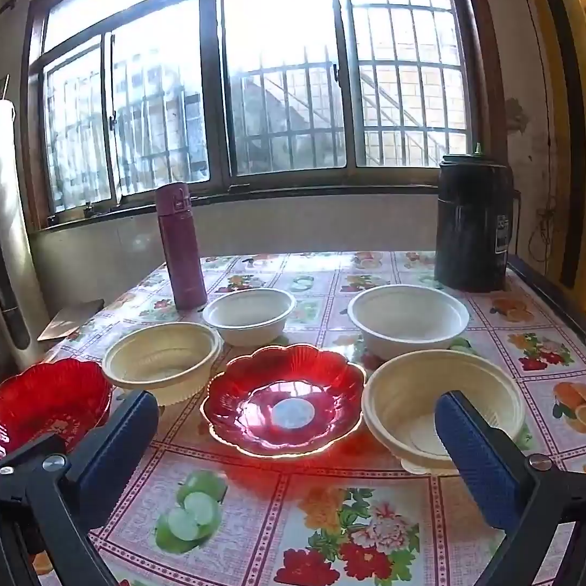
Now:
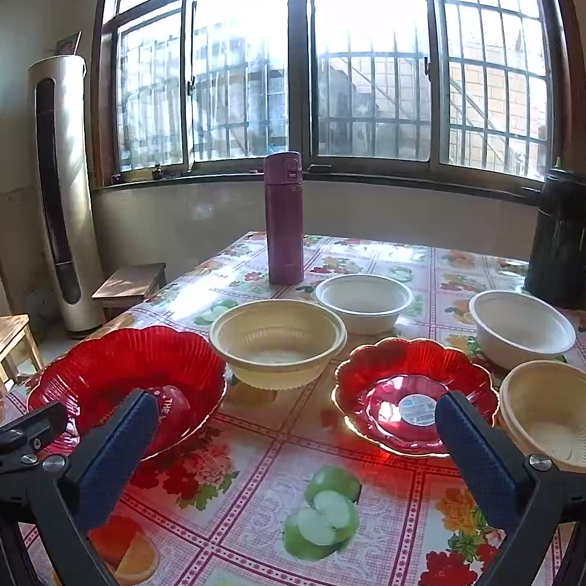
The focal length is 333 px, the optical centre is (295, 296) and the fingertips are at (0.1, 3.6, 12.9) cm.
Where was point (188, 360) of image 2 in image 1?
[90, 386]
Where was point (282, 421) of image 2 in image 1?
[165, 433]
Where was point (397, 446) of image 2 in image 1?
[260, 449]
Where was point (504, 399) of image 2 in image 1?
[365, 397]
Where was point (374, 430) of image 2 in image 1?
[243, 435]
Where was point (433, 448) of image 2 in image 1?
[299, 449]
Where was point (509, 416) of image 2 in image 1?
[367, 413]
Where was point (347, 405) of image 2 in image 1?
[216, 414]
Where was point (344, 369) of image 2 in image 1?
[216, 381]
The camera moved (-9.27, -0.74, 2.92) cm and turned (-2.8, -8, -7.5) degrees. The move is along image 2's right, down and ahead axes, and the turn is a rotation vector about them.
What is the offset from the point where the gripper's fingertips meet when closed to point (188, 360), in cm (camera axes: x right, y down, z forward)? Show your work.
In image 1: (90, 386)
Lens distortion: too large to triangulate
Estimated depth ≈ 34.7 cm
Right of the camera ≈ -11.7 cm
Down from the camera ≈ 7.0 cm
From the fingertips = (right, down, depth) − fingertips = (-11.7, 7.0, 34.7) − (0.1, 3.6, 12.9) = (-11.8, 3.4, 21.8) cm
Between the fingers? no
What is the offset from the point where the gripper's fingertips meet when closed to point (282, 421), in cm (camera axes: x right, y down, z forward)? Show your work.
In image 1: (165, 433)
Lens distortion: too large to triangulate
Estimated depth ≈ 29.5 cm
Right of the camera ≈ -1.2 cm
Down from the camera ≈ 11.7 cm
From the fingertips = (right, down, depth) − fingertips = (-1.2, 11.7, 29.5) − (0.1, 3.6, 12.9) = (-1.3, 8.1, 16.6) cm
Between the fingers? no
